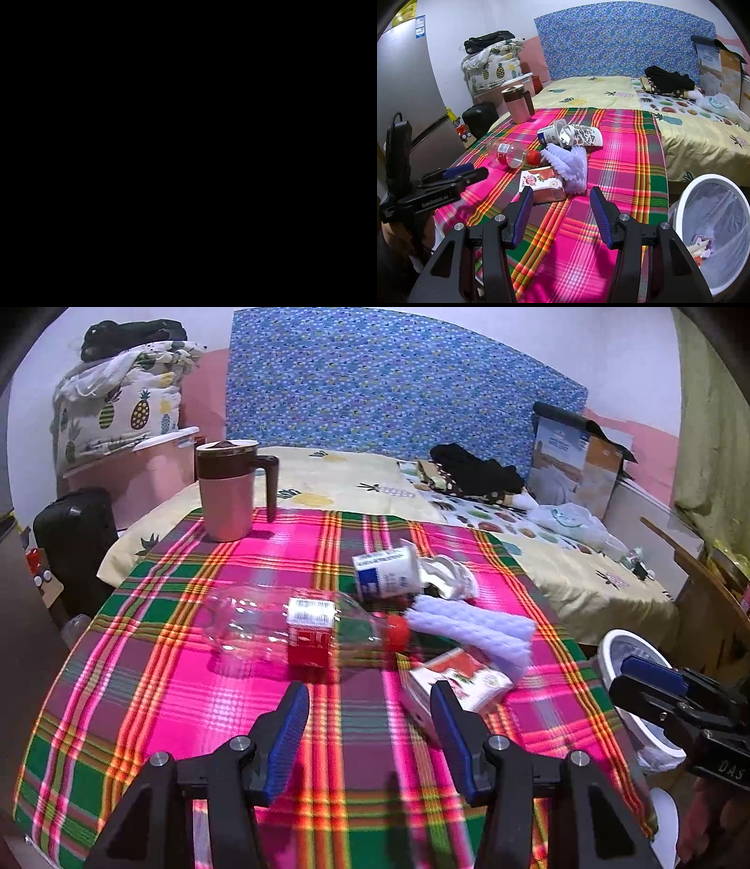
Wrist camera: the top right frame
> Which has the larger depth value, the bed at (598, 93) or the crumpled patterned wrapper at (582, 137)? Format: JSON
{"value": "bed"}
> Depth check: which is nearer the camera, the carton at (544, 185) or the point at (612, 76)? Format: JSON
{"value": "carton at (544, 185)"}
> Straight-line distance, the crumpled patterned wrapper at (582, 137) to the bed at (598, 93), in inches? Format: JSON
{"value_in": 29.1}
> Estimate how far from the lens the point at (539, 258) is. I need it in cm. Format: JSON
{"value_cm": 15.4}
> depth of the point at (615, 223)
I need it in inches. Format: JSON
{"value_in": 2.9}
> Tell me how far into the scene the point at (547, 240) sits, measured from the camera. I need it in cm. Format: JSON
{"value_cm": 17.6}
